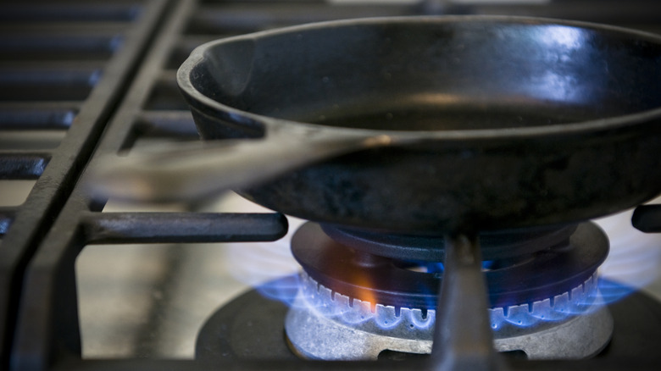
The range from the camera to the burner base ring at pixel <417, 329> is 35.9 cm.
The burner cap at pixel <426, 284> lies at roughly 35.9 cm from the camera.
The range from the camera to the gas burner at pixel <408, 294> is 35.5 cm.
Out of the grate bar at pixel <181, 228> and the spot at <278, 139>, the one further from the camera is the grate bar at pixel <181, 228>.
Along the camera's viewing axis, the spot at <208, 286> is 47.1 cm out.
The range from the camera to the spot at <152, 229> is 35.2 cm.
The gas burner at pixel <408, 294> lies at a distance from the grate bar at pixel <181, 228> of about 7.2 cm.
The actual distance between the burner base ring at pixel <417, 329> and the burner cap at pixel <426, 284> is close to 1.4 cm.
